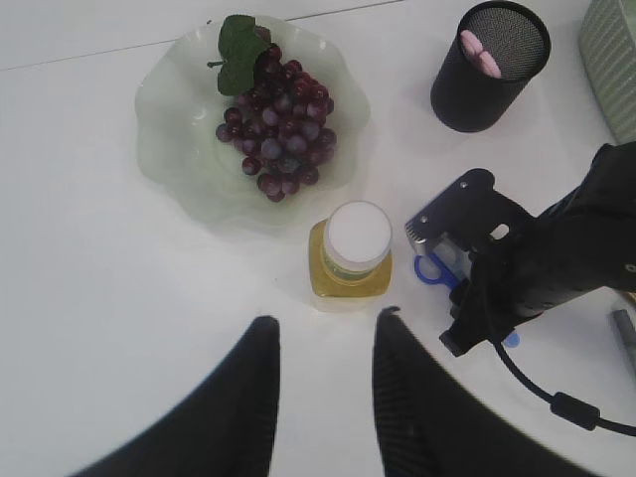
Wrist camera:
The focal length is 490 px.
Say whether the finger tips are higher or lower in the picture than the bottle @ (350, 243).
lower
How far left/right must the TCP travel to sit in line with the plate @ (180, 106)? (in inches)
left 5.7in
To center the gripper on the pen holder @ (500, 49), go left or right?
right
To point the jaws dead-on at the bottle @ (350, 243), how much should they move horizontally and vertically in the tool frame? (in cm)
right 1.5cm, then down 3.9cm
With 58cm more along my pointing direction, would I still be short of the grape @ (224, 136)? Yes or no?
no
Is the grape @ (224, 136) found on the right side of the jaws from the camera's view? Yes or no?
no
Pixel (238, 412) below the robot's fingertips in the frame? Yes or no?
yes
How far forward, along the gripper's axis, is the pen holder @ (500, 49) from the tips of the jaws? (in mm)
~376mm
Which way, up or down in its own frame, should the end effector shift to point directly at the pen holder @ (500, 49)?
up
